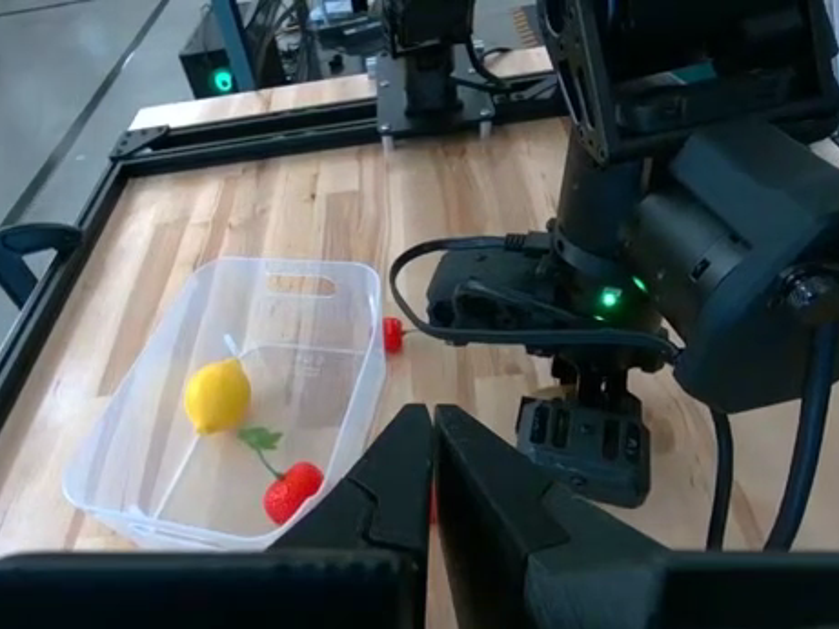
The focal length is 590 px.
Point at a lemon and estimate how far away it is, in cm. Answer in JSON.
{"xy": [219, 391], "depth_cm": 41.8}
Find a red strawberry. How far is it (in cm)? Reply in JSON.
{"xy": [299, 482], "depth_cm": 37.8}
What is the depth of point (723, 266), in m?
0.187
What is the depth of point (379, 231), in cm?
56.1
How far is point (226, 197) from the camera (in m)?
0.643
